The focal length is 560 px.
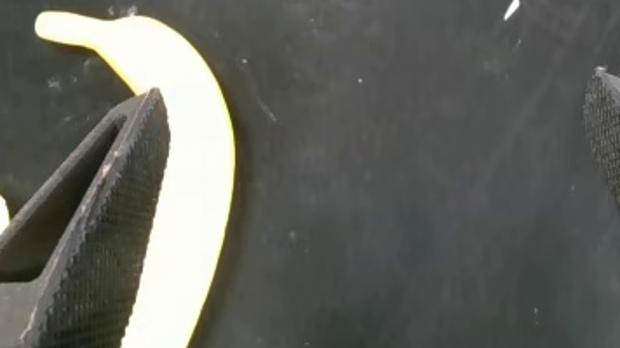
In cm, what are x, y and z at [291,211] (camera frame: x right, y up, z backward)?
(-0.8, -1.7, -27.5)

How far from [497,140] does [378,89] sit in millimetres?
76

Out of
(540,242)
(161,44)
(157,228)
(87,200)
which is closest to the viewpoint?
(87,200)

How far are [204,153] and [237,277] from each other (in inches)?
2.31

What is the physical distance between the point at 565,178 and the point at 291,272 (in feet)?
0.570

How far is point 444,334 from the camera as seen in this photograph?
0.921 feet

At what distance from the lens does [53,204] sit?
3.38 inches

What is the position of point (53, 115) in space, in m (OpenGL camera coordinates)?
(-0.116, 0.027, -0.257)

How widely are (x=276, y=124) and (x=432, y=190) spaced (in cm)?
9.0

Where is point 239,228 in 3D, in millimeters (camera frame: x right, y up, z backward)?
(-32, -25, -266)

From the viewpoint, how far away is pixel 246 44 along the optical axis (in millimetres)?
292

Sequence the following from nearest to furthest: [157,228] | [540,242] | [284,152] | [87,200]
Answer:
[87,200] < [157,228] < [284,152] < [540,242]

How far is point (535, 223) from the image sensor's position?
0.312 metres

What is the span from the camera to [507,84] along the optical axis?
33.1 centimetres

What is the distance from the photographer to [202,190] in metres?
0.242

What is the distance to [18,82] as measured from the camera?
0.256 m

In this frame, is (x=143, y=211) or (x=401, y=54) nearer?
(x=143, y=211)

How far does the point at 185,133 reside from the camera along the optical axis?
244 mm

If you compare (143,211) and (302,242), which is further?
(302,242)

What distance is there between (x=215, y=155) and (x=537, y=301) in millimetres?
186

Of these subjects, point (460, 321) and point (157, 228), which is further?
point (460, 321)

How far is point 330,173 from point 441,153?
0.066 meters

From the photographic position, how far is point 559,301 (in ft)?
0.997
